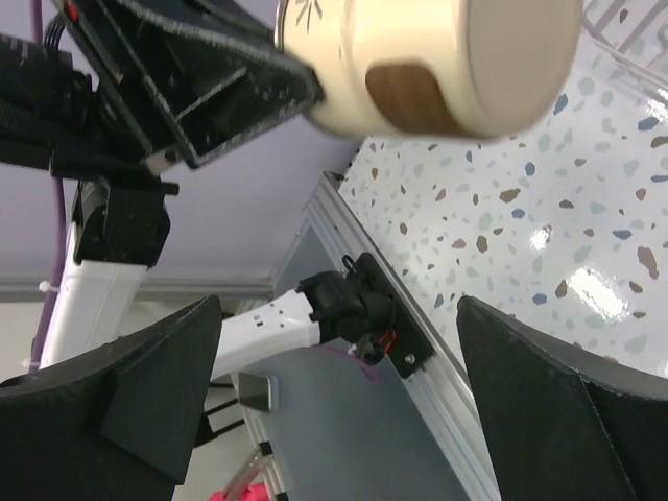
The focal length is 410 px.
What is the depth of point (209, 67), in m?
0.17
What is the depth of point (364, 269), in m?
0.66
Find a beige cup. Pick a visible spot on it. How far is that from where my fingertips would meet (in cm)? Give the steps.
Where the fingertips would meet: at (338, 306), depth ≈ 14.9 cm
Beige cup: at (472, 68), depth ≈ 10.6 cm
Forward = object depth − fingertip depth = 10.6 − 14.9 = -4.3 cm
Right of the fingertips ≈ 3.5 cm
Down from the fingertips ≈ -6.7 cm
Total distance = √(forward² + right² + down²) = √((-4.3)² + 3.5² + (-6.7)²) = 8.7 cm
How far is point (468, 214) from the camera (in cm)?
52.8
